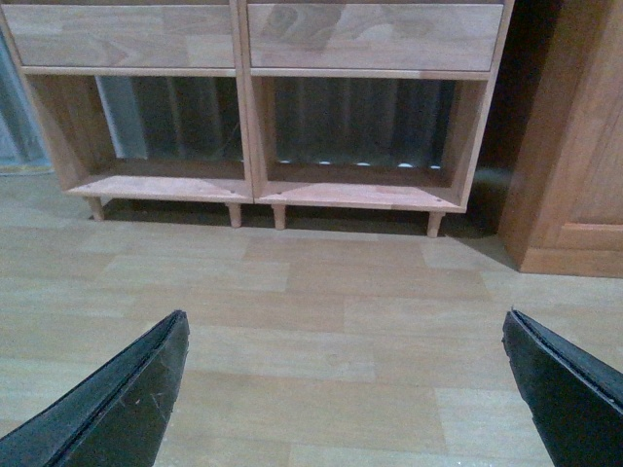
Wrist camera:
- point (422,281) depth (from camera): 96 cm
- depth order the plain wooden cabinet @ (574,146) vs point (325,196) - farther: Point (325,196)
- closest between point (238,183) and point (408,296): Point (408,296)
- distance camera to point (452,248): 108 cm
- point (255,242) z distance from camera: 110 cm
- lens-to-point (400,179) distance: 122 cm
